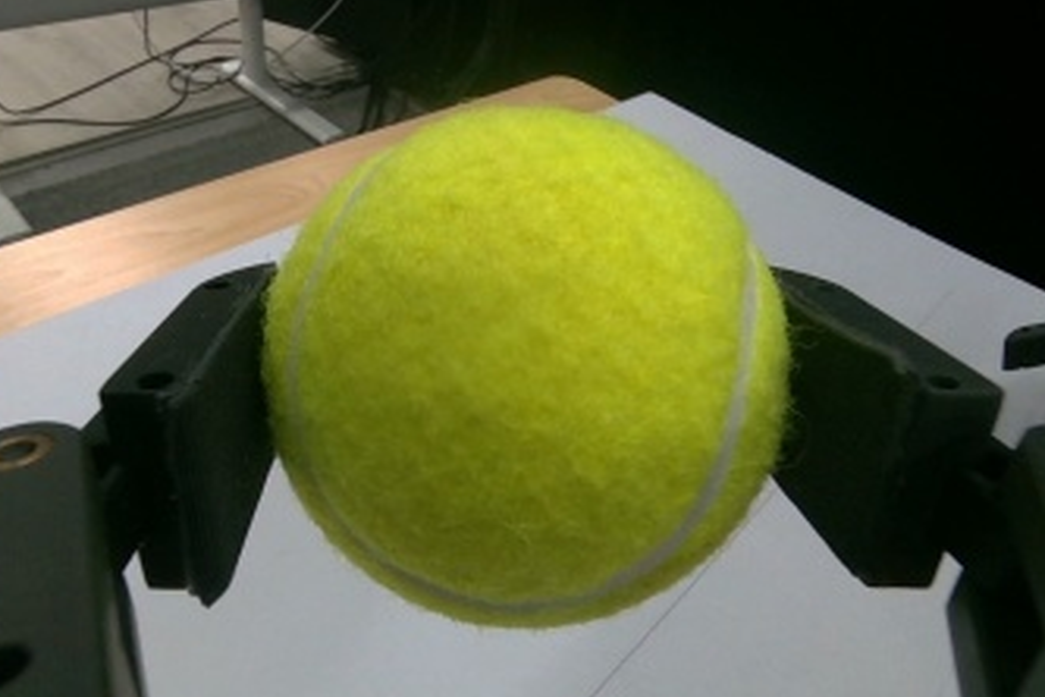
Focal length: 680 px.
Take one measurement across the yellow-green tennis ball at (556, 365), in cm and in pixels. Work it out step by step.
Physical size ≈ 6.7 cm
Endpoints: (265, 365), (786, 365)
Size in the image = 786 - 265 = 521 px
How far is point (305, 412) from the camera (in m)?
0.09
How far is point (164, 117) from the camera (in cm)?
190.2
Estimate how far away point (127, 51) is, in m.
2.15
